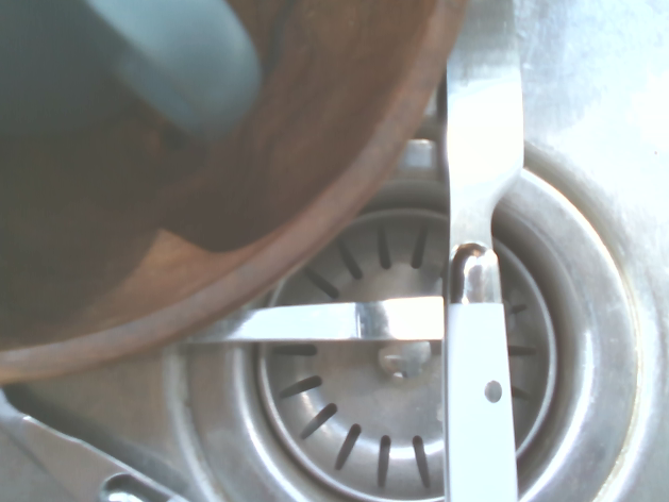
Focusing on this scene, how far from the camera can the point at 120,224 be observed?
15.2 centimetres

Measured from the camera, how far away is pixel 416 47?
11.4cm

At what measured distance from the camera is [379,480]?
177 mm

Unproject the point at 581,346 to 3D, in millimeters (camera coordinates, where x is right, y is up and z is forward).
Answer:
(63, -24, 165)

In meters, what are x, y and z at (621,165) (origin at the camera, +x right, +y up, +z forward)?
(0.073, 0.022, 0.164)

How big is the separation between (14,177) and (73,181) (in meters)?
0.013

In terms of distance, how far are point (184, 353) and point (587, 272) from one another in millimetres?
104

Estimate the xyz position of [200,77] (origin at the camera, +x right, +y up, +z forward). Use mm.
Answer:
(-19, 25, 92)

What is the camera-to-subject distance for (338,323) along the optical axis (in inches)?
6.51

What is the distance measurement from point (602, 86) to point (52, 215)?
0.458ft

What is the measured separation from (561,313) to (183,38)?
12.2 centimetres

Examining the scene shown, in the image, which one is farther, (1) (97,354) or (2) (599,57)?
(2) (599,57)

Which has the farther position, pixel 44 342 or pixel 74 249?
pixel 74 249

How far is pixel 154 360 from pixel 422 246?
80 millimetres

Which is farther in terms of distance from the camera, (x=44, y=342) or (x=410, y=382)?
(x=410, y=382)

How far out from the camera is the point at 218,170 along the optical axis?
15.4 centimetres

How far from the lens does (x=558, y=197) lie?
16.5 centimetres

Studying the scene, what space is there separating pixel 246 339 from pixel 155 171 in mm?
47

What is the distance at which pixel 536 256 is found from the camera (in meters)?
0.168

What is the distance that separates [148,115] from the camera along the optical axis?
0.514ft

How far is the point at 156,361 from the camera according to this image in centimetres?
16.3
